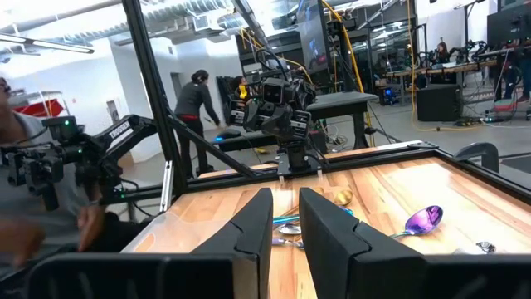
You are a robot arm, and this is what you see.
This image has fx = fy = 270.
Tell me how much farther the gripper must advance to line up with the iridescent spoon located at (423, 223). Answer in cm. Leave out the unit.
25.1
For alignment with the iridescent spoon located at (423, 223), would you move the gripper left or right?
right
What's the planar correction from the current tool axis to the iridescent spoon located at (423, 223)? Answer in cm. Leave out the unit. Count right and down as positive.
23.6, 19.2
